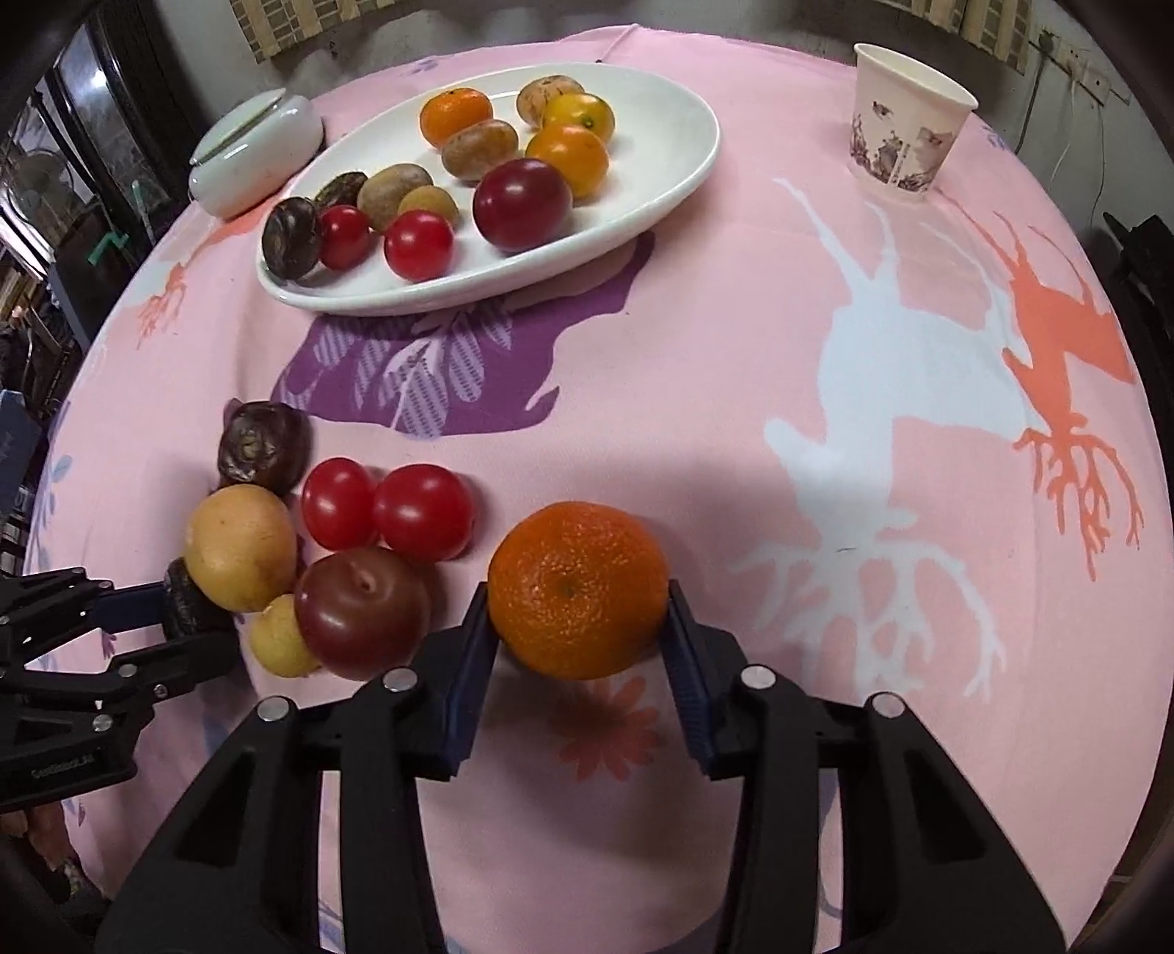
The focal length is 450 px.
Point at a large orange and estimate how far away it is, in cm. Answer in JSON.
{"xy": [580, 574], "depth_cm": 9.8}
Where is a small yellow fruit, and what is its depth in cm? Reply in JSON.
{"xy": [275, 637], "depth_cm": 11.1}
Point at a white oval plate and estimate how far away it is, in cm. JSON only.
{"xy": [662, 147], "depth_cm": 19.1}
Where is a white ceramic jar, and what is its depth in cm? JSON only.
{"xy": [258, 160], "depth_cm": 22.6}
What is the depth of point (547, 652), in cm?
9.8
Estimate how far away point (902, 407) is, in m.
0.132
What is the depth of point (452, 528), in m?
0.124
